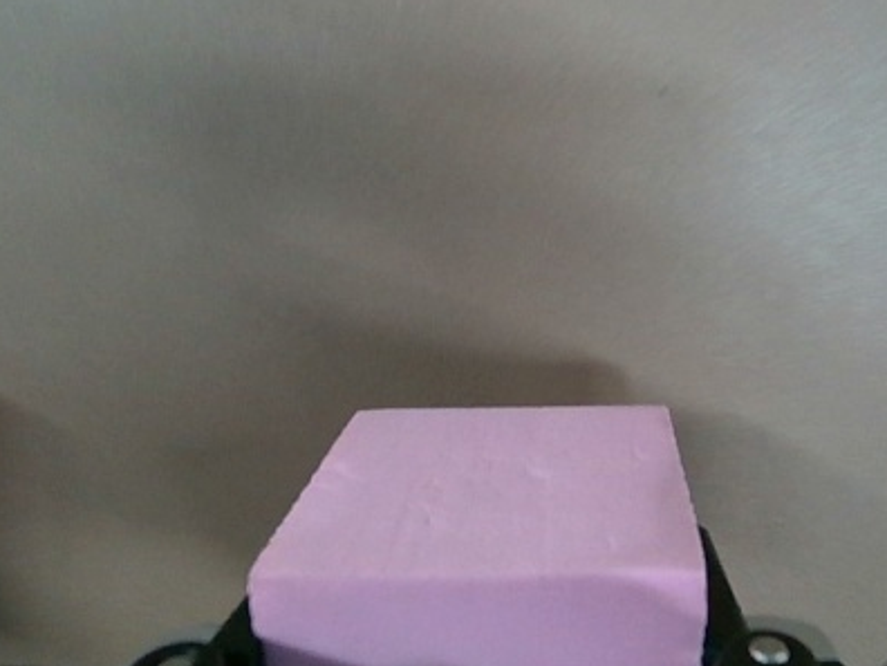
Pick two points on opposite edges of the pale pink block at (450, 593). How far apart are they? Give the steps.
True size ≈ 5.8 cm
Edges: (249, 593), (704, 593)
Apparent size = 704 - 249 = 455 px
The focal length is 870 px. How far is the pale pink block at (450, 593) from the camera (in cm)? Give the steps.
Depth = focal length * true size / apparent size = 870 * 5.8 / 455 = 11.1 cm
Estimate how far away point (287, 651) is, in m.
0.11
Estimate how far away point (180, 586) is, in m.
0.21
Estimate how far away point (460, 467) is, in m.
0.14
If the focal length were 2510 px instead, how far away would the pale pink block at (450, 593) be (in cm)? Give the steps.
Depth = focal length * true size / apparent size = 2510 * 5.8 / 455 = 32.0 cm
